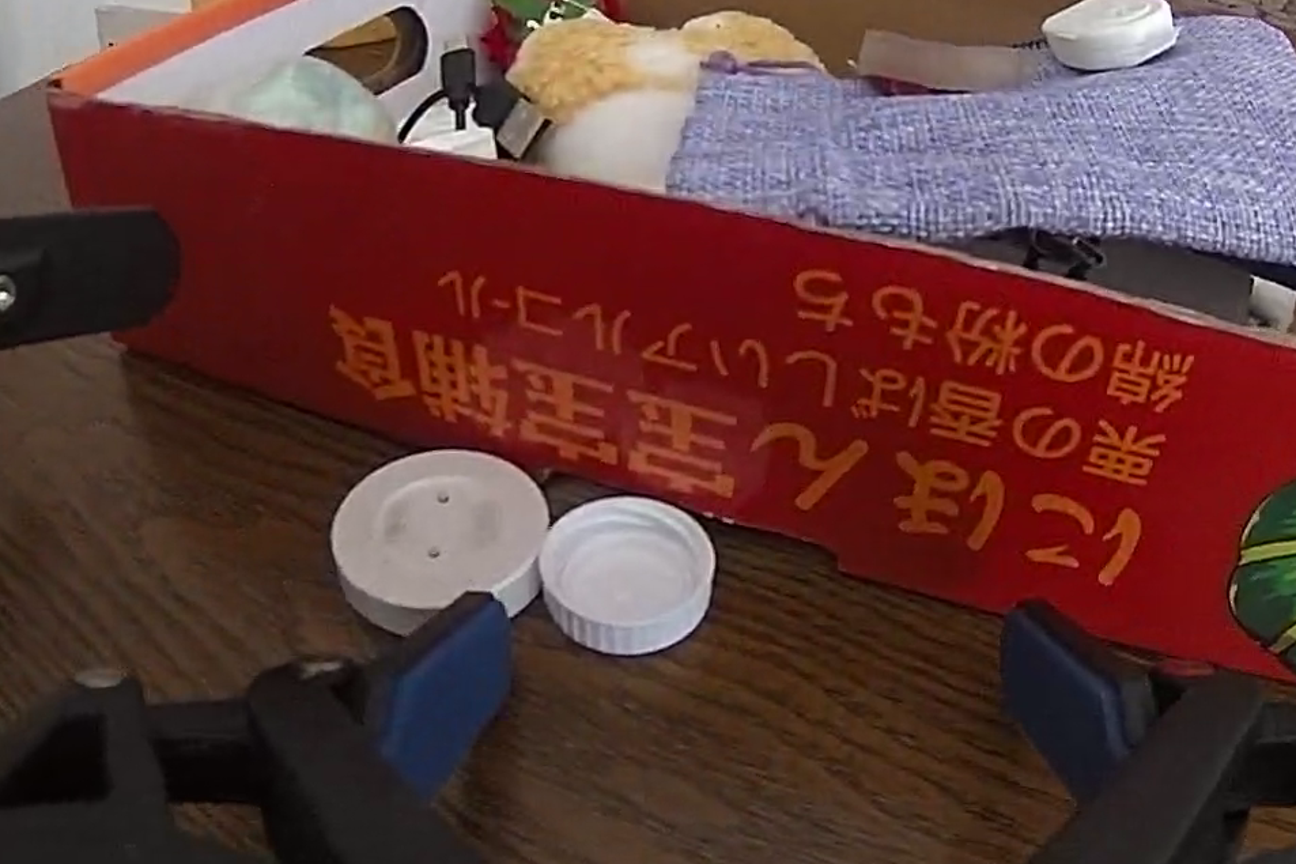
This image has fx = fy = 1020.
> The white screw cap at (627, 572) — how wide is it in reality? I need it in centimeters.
3.0 cm
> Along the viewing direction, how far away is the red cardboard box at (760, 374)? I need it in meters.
0.159 m
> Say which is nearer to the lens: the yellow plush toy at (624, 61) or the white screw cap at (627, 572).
the white screw cap
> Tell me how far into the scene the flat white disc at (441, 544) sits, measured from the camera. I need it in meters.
0.172 m
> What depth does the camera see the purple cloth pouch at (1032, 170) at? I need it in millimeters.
157 mm
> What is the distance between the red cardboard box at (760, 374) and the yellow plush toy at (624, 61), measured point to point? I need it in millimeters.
116 mm
